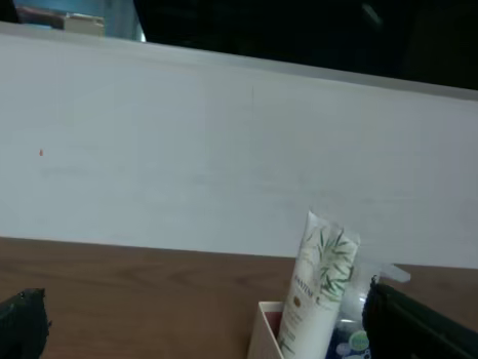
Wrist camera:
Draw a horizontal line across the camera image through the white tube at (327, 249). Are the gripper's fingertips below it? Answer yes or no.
yes

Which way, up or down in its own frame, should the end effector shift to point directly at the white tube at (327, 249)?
down

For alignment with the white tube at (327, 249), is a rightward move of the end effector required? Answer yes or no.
yes

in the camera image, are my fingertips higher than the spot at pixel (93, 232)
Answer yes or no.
no

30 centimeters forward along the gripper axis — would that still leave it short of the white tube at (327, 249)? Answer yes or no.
no

